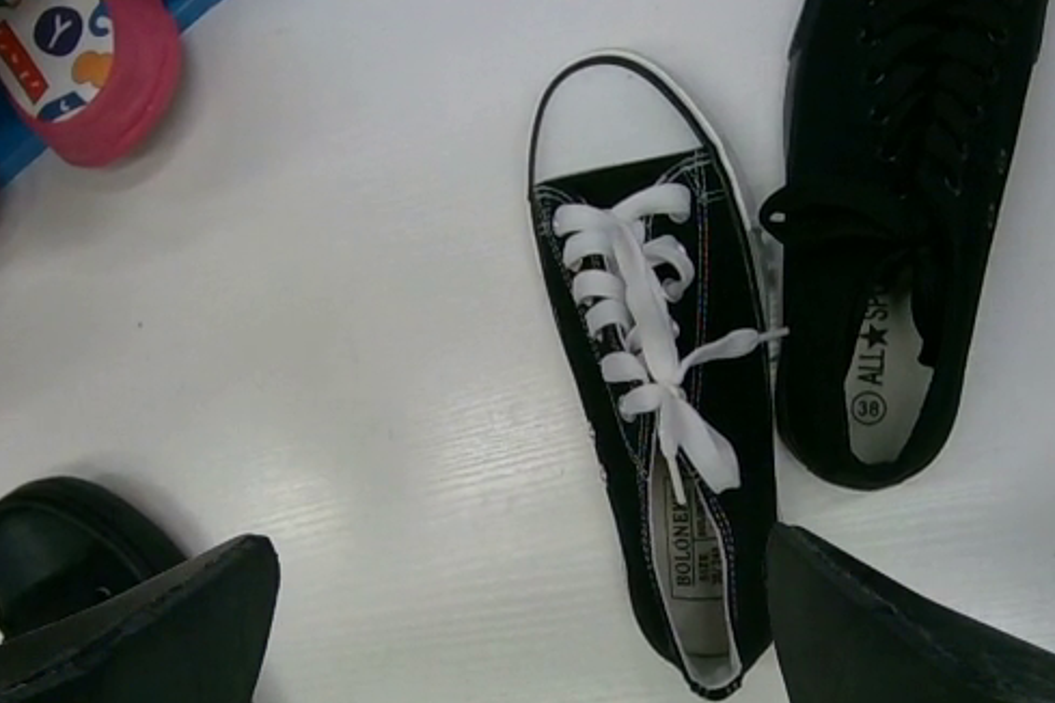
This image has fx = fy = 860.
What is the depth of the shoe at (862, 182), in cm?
30.7
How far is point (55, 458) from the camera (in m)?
0.436
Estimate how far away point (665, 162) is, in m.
0.329
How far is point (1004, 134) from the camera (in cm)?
29.6
